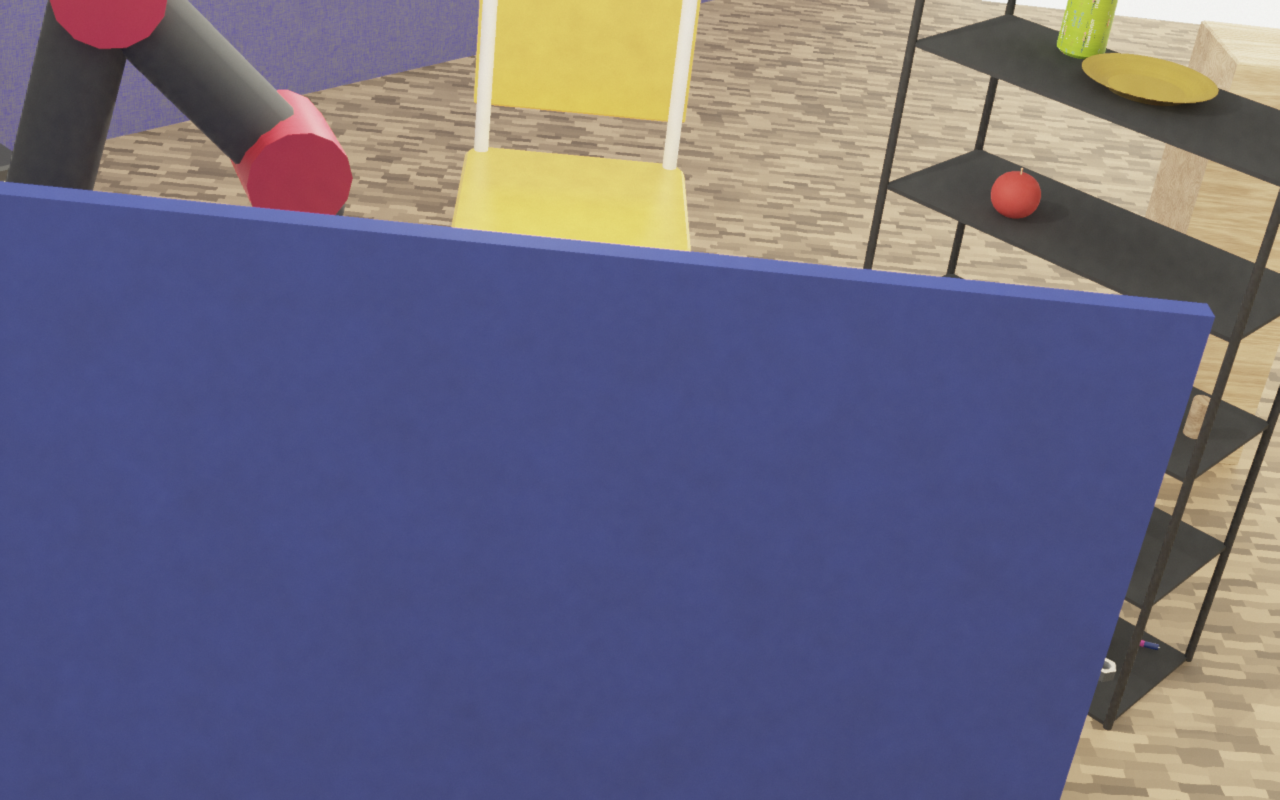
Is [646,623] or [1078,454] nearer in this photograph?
[1078,454]

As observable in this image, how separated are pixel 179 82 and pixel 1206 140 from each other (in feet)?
4.840

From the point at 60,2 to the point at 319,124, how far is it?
10.50 inches

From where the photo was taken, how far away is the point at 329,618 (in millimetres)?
1345

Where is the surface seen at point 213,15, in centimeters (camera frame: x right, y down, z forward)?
(-111.5, -100.5, 440.4)

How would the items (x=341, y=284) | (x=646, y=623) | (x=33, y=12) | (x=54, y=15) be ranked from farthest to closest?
(x=33, y=12), (x=54, y=15), (x=646, y=623), (x=341, y=284)

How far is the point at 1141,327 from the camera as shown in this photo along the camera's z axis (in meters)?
1.200

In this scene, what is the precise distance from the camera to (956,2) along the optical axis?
20.167 ft

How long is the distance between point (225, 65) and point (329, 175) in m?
0.141

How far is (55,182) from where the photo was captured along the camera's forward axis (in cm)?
159.1

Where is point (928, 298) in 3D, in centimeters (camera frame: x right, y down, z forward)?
(20.4, -7.2, 119.0)

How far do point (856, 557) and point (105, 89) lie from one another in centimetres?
82.6

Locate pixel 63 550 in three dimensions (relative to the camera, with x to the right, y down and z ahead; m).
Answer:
(-0.449, 0.117, 1.313)

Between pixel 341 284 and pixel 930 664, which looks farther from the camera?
pixel 930 664

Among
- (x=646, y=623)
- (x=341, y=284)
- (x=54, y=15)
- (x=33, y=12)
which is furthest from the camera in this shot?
(x=33, y=12)

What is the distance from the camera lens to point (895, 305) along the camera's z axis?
119.4cm

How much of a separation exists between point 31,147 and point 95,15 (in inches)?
6.01

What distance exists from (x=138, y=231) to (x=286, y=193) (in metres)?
0.469

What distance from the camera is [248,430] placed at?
49.36 inches

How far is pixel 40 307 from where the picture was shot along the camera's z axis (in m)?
1.202

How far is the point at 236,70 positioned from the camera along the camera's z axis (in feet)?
5.233

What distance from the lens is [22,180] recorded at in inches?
62.68
